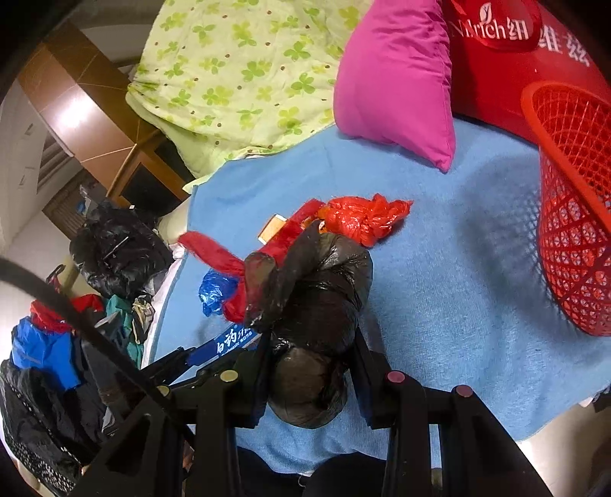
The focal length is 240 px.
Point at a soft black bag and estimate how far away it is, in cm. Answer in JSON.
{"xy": [310, 301], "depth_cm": 10.4}
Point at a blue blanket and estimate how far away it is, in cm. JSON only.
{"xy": [461, 302], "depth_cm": 17.5}
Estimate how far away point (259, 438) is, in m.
0.210
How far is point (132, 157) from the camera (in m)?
0.759
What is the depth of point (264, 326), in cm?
9.5
